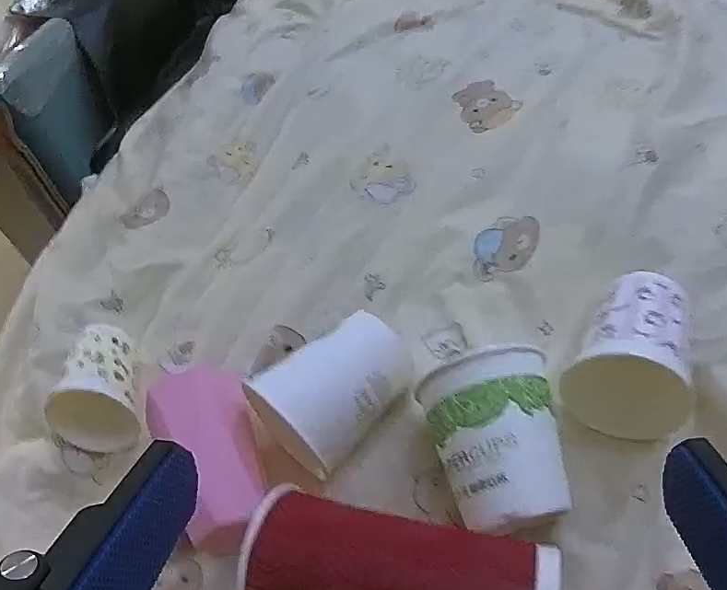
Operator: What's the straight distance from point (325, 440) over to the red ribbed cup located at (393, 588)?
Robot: 9.6 cm
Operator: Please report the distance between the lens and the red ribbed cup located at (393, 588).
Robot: 20.5 cm
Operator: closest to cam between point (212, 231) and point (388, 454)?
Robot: Point (388, 454)
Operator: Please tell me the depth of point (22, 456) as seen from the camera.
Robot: 36.8 cm
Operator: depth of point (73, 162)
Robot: 60.1 cm
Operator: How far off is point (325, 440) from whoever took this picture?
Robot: 28.5 cm
